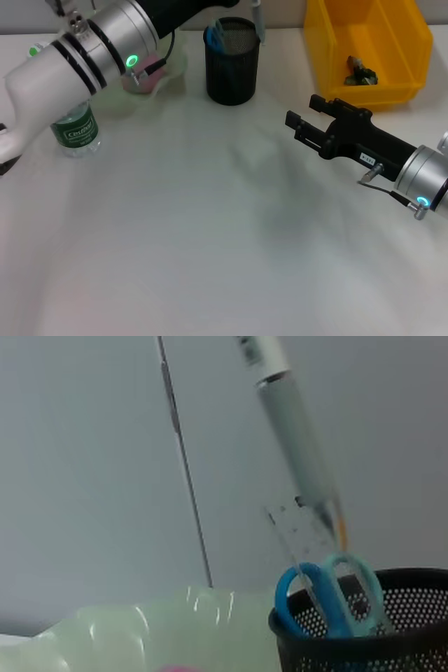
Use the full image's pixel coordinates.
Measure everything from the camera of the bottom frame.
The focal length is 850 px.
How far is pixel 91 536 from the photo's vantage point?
26.79 inches

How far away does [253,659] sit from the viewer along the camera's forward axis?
0.529 m

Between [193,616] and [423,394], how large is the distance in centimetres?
21.7

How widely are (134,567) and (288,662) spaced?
346mm

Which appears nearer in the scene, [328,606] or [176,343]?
[328,606]

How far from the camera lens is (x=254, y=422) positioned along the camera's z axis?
1.746 ft

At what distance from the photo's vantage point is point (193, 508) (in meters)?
0.592

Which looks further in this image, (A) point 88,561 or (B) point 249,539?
(A) point 88,561

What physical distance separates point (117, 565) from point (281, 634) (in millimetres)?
363

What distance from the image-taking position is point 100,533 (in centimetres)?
67.2

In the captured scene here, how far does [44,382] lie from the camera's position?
670 mm

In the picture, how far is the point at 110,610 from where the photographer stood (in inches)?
22.52

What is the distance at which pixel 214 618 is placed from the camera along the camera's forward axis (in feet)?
1.849

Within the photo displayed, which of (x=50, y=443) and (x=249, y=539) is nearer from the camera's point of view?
(x=249, y=539)

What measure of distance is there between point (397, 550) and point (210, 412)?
0.153m

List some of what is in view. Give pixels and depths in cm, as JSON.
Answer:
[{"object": "scissors", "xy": [337, 595], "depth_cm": 34.6}]

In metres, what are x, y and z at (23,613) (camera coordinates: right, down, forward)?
(-0.184, 0.100, 0.785)

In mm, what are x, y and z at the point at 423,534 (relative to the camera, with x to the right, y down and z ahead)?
(110, 17, 476)
